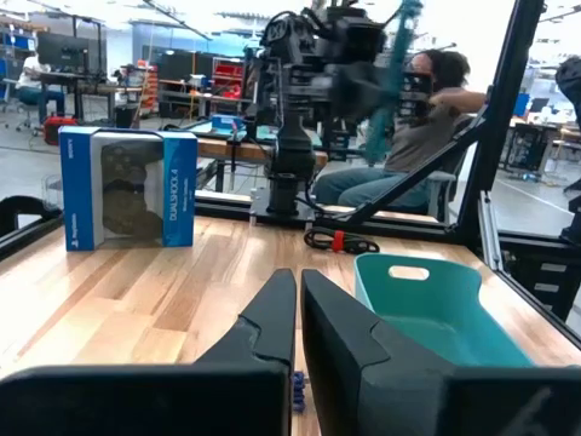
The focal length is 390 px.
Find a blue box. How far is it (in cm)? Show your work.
Position in the image: (127, 167)
Edges: (63, 188), (195, 188)
Apparent size = 195 − 63 = 132 px
Real size ≈ 17.5 cm
Depth = focal length × real size ÷ apparent size = 390 × 17.5 ÷ 132 = 51.7 cm
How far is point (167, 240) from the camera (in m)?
0.591
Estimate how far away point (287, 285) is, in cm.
9.4
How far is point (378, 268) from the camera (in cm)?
44.9
